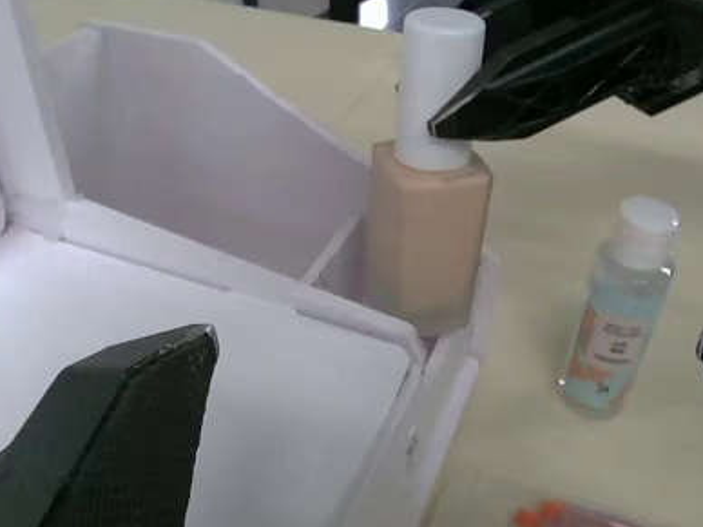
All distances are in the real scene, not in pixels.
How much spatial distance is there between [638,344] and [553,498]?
70 mm

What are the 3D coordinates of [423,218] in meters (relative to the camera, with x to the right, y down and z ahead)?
(0.023, -0.014, 0.228)

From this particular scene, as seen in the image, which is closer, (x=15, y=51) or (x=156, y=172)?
(x=15, y=51)

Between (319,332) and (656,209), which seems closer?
(319,332)

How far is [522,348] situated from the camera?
0.343 meters

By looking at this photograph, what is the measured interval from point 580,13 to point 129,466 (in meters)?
0.220

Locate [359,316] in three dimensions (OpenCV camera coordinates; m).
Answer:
(0.002, 0.013, 0.177)

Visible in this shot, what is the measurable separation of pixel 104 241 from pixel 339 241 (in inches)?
3.75

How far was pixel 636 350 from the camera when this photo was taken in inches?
11.06

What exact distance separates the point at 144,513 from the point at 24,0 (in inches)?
5.50

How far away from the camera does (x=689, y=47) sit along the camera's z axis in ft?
0.678

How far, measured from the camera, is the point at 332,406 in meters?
0.160

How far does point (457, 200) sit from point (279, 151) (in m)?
0.094

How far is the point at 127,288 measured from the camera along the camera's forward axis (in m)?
0.193

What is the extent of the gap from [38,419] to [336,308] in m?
0.112

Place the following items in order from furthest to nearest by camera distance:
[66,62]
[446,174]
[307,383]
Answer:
[66,62]
[446,174]
[307,383]

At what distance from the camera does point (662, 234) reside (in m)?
0.249

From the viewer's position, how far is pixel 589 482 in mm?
279

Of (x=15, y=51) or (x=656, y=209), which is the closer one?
(x=15, y=51)

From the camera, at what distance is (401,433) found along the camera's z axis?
0.168 metres

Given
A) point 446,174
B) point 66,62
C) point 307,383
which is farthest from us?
point 66,62

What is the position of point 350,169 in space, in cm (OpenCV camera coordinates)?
(0.0, -3.7, 28.1)

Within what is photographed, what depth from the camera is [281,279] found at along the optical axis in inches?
7.24
